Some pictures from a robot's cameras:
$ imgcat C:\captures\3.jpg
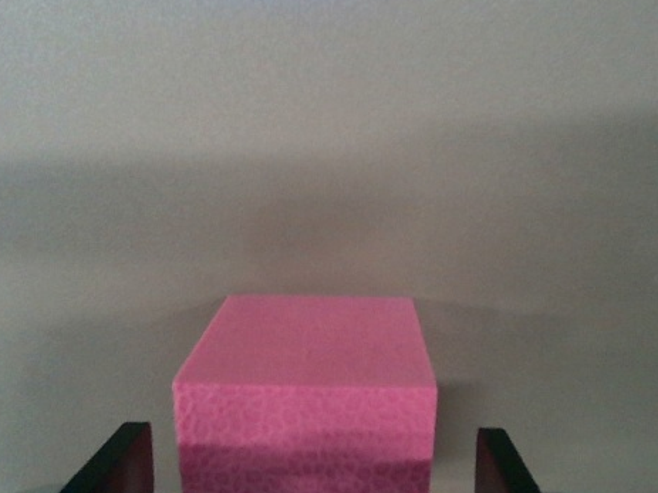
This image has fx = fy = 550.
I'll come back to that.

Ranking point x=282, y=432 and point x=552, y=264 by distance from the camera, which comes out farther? point x=552, y=264
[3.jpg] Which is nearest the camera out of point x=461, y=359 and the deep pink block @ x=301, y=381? deep pink block @ x=301, y=381
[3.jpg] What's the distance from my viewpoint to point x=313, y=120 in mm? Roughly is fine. 157
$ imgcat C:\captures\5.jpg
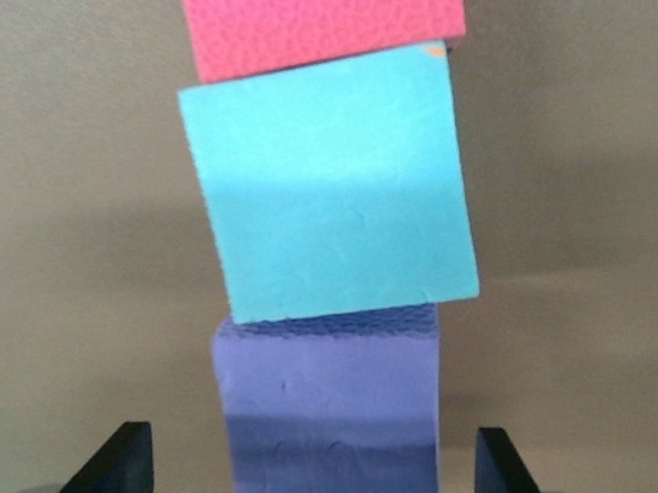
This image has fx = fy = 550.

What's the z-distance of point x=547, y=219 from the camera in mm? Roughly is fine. 176
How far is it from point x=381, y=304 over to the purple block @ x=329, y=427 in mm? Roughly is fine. 37
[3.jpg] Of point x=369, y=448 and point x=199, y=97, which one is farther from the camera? point x=199, y=97
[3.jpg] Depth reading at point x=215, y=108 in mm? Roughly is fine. 157
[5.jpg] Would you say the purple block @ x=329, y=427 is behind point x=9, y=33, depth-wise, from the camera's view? No
